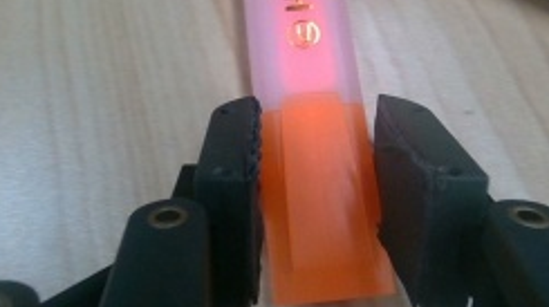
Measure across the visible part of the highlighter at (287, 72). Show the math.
Actual span: about 2.0 cm
Endpoints: (251, 79), (353, 62)
Apparent span = sqrt((353 - 251)^2 + (79 - 62)^2) = 103 px
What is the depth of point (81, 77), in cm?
12.3
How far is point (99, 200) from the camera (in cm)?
11.2
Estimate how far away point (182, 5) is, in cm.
13.0
